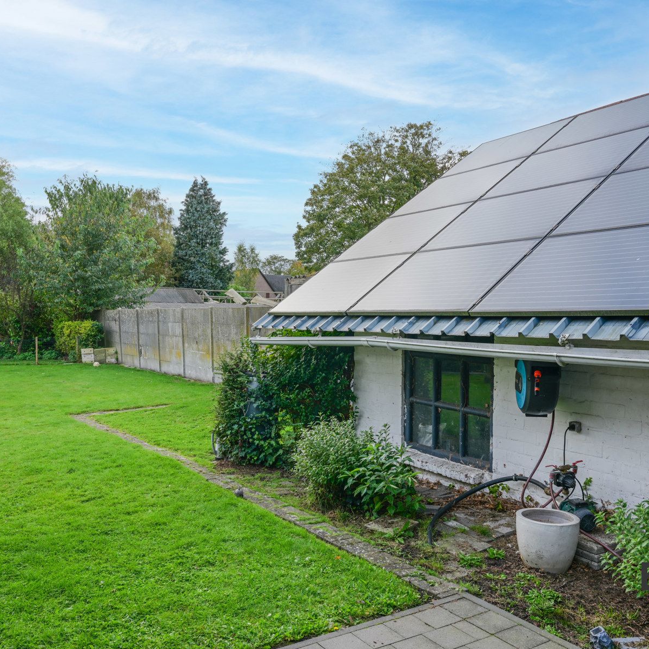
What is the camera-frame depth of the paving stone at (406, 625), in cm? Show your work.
Edges: (385, 624), (432, 629)
Real span parallel to the image plane: about 30.8 cm
Span in the image = sqrt((432 - 385)^2 + (629 - 624)^2) = 47 px
Focal length: about 580 px
Depth = focal length * real span / span in the image = 580 * 30.8 / 47 = 380.1 cm
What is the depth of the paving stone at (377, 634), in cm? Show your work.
Edges: (351, 632), (403, 638)
Real span parallel to the image plane: about 33.1 cm
Span in the image = sqrt((403 - 351)^2 + (638 - 632)^2) = 52 px
Depth = focal length * real span / span in the image = 580 * 33.1 / 52 = 369.2 cm
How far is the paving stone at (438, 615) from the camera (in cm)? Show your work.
Edges: (416, 614), (460, 619)
Real span parallel to the image plane: about 30.3 cm
Span in the image = sqrt((460 - 416)^2 + (619 - 614)^2) = 44 px
Depth = focal length * real span / span in the image = 580 * 30.3 / 44 = 399.4 cm
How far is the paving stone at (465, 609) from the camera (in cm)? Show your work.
Edges: (443, 604), (487, 609)
Real span parallel to the image plane: about 31.1 cm
Span in the image = sqrt((487 - 443)^2 + (609 - 604)^2) = 44 px
Depth = focal length * real span / span in the image = 580 * 31.1 / 44 = 410.0 cm
